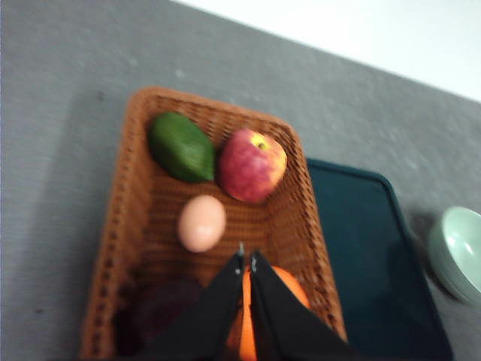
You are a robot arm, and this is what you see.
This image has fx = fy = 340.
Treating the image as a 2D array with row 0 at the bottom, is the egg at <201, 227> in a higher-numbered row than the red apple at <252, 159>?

no

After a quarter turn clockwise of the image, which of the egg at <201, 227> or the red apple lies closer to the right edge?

the red apple

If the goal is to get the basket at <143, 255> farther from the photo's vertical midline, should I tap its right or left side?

right

